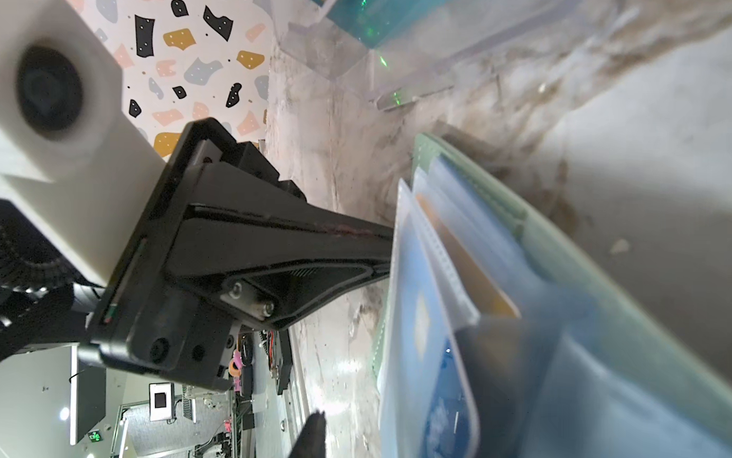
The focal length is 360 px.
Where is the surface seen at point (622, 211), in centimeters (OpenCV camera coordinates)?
(4.5, -0.3, 6.3)

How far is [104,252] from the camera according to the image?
12.3 cm

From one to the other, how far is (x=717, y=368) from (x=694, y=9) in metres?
0.049

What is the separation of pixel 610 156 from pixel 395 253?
0.202 feet

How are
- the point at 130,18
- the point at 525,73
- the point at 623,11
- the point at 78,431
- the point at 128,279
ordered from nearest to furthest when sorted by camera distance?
1. the point at 623,11
2. the point at 525,73
3. the point at 128,279
4. the point at 130,18
5. the point at 78,431

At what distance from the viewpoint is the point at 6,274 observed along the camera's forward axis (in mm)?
133

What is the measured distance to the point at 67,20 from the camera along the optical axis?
0.284 ft

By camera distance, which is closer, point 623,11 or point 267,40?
point 623,11

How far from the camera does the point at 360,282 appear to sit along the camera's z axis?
14.0 cm

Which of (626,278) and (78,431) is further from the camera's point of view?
(78,431)

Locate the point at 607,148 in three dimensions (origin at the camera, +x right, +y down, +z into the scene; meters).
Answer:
(0.044, -0.014, 0.065)

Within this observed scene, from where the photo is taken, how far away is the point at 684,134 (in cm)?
5.4

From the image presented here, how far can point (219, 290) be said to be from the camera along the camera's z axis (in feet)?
0.422

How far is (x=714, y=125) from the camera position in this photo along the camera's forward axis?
51 mm

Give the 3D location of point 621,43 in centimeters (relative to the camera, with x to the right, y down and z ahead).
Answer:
(4.5, -3.1, 6.3)

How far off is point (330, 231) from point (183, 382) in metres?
0.084

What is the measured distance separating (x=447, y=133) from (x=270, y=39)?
536mm

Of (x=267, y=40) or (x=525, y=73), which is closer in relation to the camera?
(x=525, y=73)

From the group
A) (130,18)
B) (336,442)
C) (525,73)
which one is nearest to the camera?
(525,73)

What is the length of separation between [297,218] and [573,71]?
9.0 cm

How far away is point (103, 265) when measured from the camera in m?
0.123

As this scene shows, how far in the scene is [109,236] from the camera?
0.406 ft
